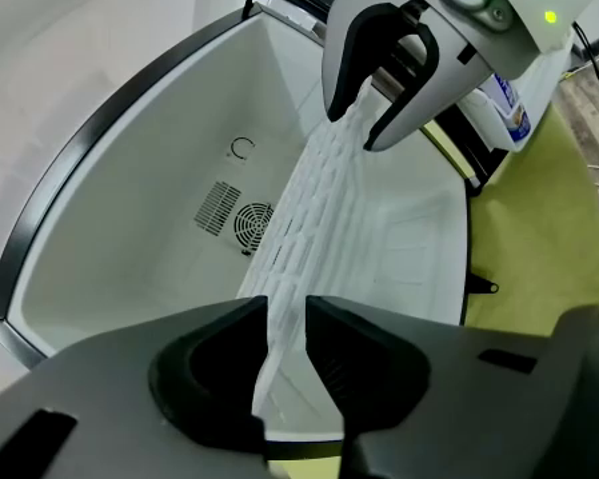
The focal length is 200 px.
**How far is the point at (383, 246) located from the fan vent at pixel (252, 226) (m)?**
Approximately 0.267 meters.

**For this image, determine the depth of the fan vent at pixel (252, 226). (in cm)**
It's 33.1 centimeters away.

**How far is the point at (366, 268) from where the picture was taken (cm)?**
It's roughly 40.8 centimeters from the lens.

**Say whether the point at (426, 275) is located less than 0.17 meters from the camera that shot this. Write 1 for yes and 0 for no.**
0

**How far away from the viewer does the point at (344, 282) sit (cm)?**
Its depth is about 39.1 centimeters.

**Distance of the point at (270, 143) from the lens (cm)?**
Its depth is about 35.9 centimeters.

